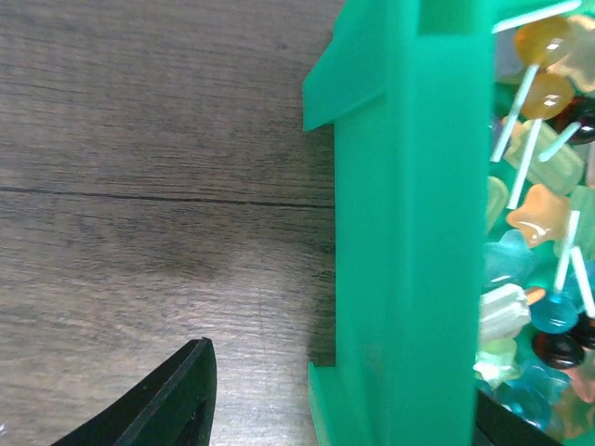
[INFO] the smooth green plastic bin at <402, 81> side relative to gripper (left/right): Right
